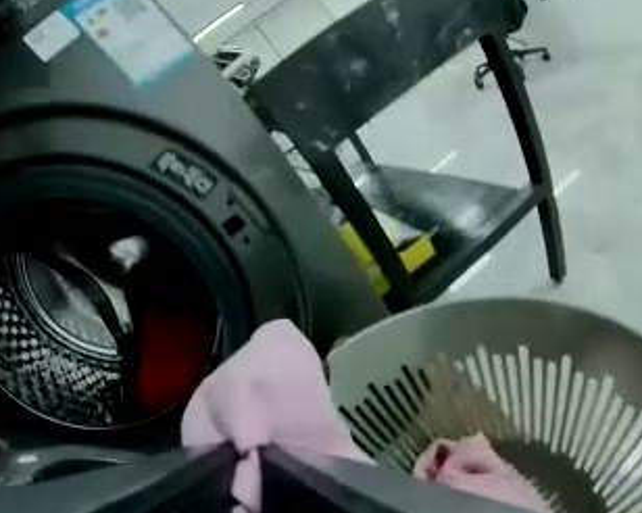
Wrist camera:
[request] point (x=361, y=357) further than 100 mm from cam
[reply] yep
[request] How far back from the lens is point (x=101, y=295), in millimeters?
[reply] 601
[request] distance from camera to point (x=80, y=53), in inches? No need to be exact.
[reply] 7
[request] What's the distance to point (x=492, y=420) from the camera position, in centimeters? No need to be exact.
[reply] 35
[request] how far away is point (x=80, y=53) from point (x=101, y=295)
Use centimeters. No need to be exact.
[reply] 58
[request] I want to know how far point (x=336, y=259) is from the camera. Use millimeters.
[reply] 352
